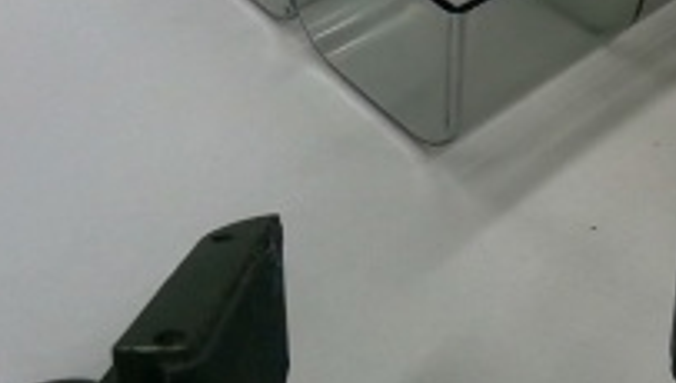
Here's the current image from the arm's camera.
| more remote of pixel (114, 174) and pixel (584, 364) | pixel (114, 174) |
| viewer distance to pixel (168, 261) (inches) | 6.1 |
| pixel (631, 174) depth value (inches) | 6.2 |
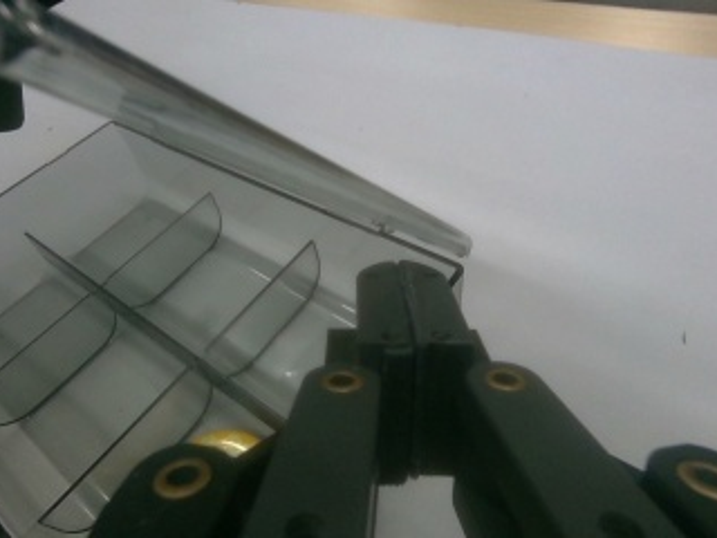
| more remote of pixel (485, 483) and pixel (514, 267) | pixel (514, 267) |
| viewer distance to pixel (709, 427) (inches) | 5.8 |
| pixel (113, 317) depth value (inches) | 8.0 |
